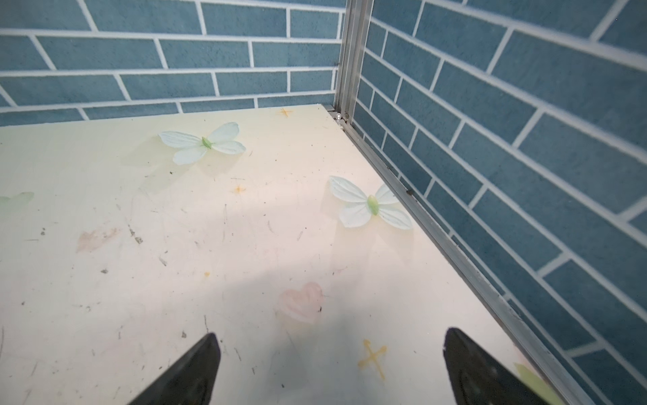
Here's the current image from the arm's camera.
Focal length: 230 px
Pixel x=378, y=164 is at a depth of 37 cm.
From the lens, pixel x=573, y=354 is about 21 cm away.
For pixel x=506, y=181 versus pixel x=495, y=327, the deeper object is pixel x=506, y=181.
